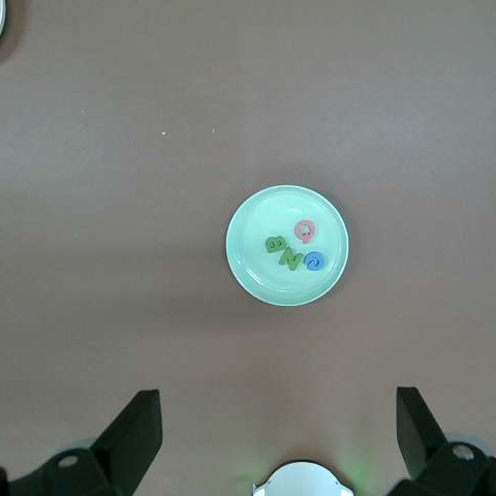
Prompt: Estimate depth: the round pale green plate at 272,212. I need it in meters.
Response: Looks like 0.659 meters.

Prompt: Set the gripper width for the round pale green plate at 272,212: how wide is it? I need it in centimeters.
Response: Approximately 19.8 centimeters.

